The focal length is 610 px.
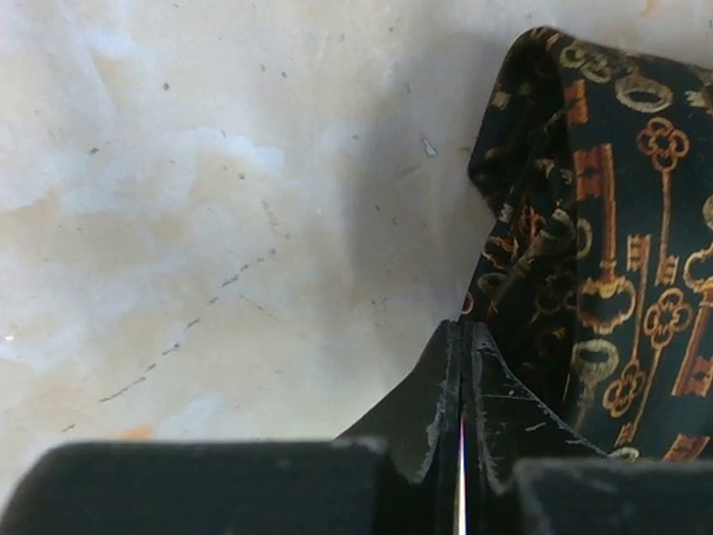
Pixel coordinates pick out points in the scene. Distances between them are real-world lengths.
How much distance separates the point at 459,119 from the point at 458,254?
3.3 cm

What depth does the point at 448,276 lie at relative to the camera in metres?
0.154

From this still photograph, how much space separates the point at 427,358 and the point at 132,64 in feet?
0.259

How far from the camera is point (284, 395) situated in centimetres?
15.3

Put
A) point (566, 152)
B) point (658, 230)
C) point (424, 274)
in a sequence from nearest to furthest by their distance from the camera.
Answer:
point (658, 230) < point (566, 152) < point (424, 274)

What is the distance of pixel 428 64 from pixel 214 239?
61mm

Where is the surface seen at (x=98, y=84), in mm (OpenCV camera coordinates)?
(-47, -34, 123)

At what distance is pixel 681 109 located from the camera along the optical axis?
98 mm

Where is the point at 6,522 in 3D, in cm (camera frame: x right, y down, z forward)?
(-1.8, 1.3, 3.5)

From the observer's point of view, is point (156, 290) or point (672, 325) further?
point (156, 290)

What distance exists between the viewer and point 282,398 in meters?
0.153

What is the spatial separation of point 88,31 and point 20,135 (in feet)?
0.075

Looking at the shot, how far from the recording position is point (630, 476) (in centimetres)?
3.1

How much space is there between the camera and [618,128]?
0.096 m

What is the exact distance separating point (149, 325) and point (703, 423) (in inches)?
4.52

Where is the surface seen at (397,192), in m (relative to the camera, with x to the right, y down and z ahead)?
(0.010, -0.018, 0.144)

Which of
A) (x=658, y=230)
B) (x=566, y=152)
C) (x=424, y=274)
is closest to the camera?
(x=658, y=230)

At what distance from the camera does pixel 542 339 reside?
123mm

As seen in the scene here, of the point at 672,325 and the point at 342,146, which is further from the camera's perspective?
the point at 342,146

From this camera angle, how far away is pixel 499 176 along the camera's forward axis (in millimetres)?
140

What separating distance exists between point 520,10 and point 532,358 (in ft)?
0.263

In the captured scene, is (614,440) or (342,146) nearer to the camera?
(614,440)

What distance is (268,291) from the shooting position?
0.144 m
